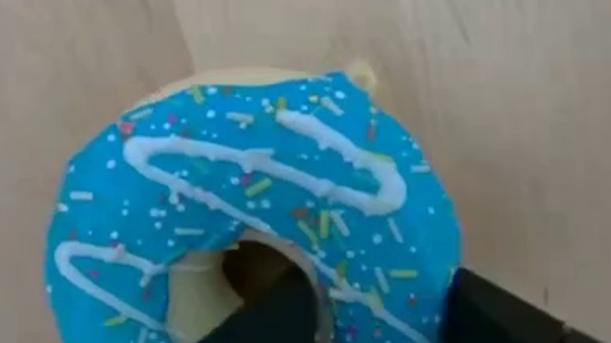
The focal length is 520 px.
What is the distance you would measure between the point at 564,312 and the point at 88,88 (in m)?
0.127

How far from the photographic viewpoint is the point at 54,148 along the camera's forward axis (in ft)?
0.410

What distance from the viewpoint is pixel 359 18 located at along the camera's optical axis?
116 mm

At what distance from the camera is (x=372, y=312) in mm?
86

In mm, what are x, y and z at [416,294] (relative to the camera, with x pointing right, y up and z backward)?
(19, -21, -86)

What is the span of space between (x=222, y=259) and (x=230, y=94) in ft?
0.116

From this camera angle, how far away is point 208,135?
0.268ft

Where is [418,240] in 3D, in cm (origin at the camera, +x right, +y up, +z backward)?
(1.9, -1.2, -8.5)

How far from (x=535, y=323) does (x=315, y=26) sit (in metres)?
0.077

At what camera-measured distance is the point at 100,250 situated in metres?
0.087

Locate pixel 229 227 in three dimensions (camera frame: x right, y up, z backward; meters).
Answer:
(-0.013, -0.009, -0.085)

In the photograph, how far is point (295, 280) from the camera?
0.094 metres

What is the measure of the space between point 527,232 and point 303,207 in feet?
0.215

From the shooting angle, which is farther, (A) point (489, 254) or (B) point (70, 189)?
(A) point (489, 254)

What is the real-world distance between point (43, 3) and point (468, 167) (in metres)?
0.105

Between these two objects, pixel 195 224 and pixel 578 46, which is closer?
pixel 195 224

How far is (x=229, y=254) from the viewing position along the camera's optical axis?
0.335 feet

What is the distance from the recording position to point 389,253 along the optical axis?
85mm

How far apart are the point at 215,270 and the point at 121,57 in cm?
5.7

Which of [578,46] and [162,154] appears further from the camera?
[578,46]

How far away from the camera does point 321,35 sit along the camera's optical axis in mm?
117
